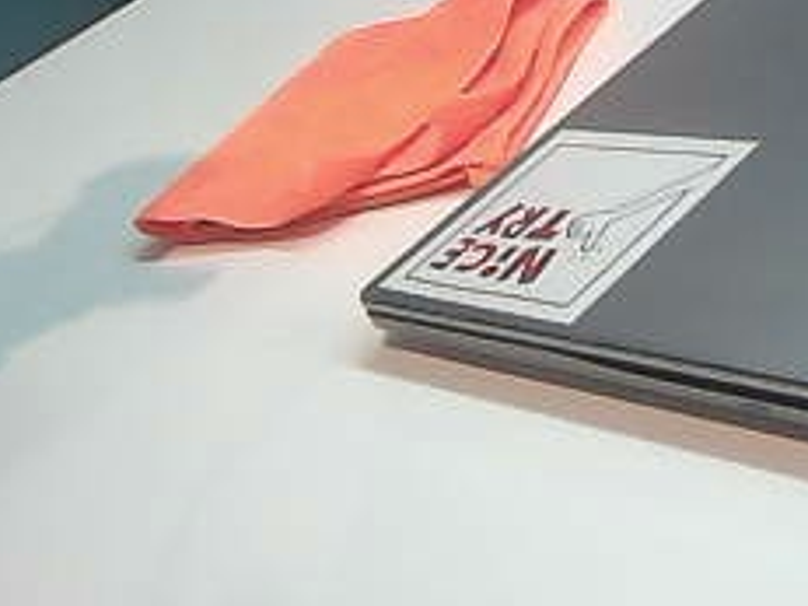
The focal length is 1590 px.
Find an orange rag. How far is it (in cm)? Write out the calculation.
Location: (414, 106)
Edge pixels: (137, 214), (584, 41)
Span in the image = sqrt((584 - 137)**2 + (214 - 41)**2) = 479 px
True span ~ 19.7 cm
Distance = focal length * true span / span in the image = 1590 * 19.7 / 479 = 65.4 cm
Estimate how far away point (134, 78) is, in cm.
88.7
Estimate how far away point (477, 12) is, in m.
0.680
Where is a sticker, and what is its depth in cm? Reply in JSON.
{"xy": [554, 232], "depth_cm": 48.2}
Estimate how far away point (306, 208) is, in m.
0.602
